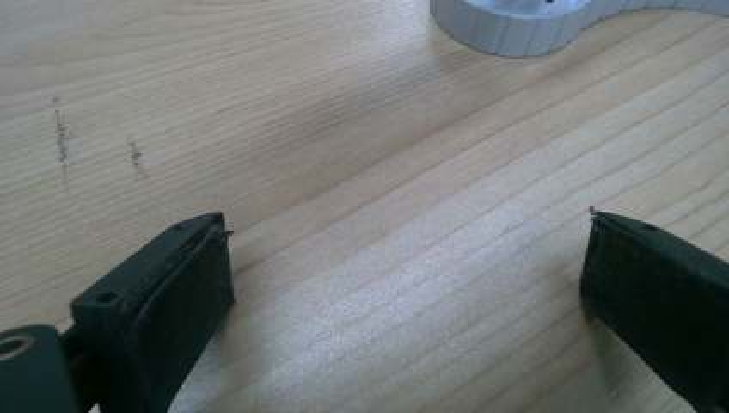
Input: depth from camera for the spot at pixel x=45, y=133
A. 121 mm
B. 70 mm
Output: A. 121 mm
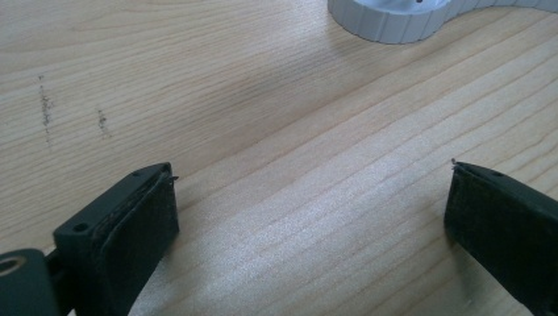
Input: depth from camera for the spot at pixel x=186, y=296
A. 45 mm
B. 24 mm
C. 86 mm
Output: C. 86 mm
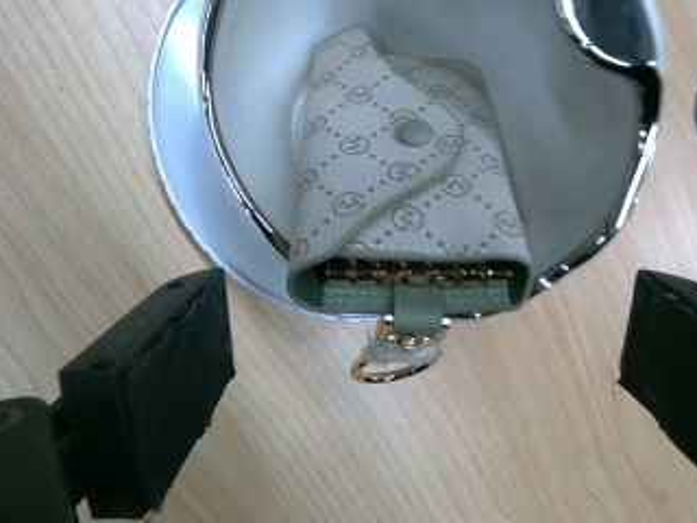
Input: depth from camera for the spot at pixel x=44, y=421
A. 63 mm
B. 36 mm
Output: A. 63 mm
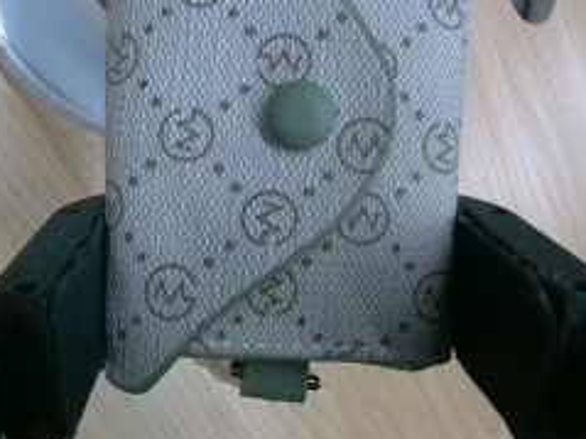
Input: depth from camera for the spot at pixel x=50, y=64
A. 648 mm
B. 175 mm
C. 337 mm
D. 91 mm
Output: B. 175 mm
